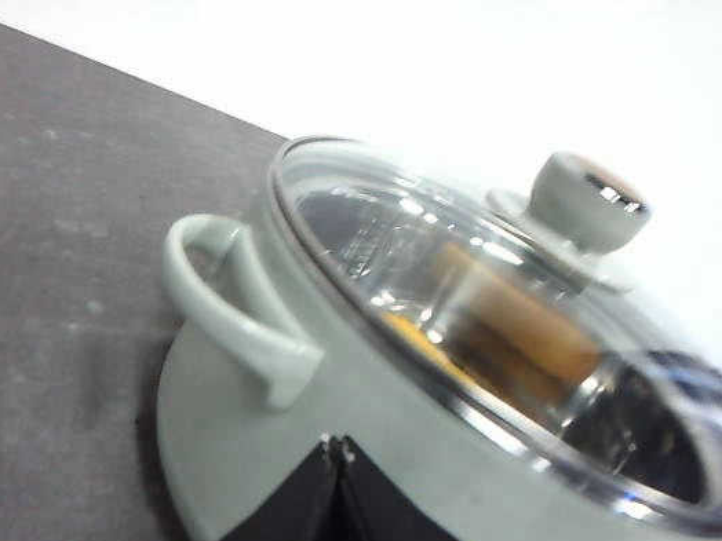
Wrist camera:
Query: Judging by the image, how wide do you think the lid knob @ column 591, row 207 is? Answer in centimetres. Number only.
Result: 2.9
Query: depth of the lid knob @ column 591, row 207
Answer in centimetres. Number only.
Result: 23.2
